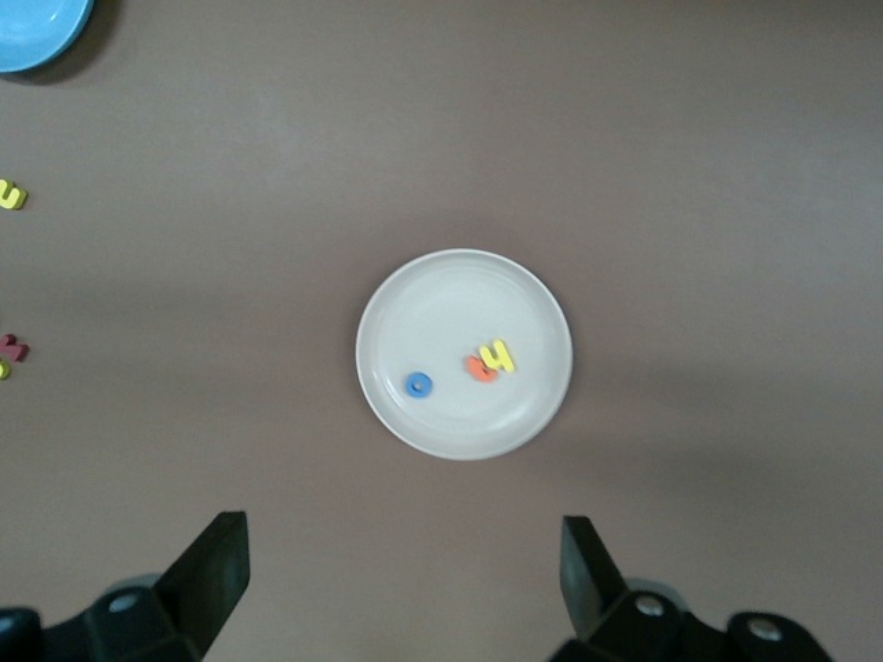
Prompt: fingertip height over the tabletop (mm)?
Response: 354

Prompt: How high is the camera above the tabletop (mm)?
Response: 502

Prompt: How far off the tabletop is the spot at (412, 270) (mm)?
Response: 18

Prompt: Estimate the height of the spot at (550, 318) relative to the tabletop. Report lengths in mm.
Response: 15

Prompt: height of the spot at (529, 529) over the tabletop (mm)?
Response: 0

